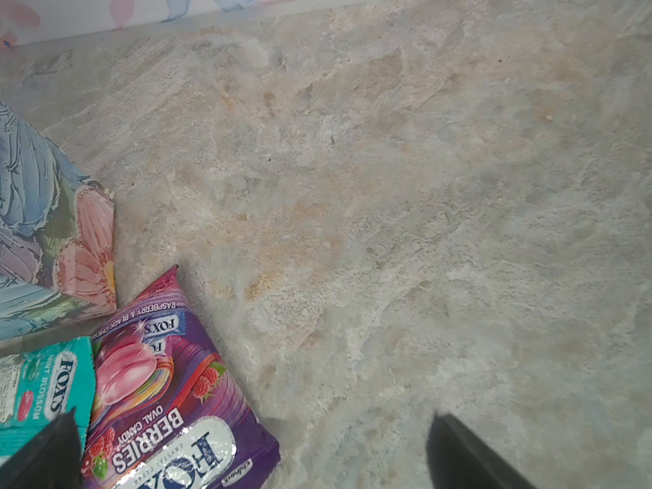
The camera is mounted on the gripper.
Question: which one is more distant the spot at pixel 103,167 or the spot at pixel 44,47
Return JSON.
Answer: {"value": "spot at pixel 44,47"}

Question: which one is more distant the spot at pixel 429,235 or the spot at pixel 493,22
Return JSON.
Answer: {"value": "spot at pixel 493,22"}

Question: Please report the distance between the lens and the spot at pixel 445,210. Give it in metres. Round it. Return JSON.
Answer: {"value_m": 0.32}

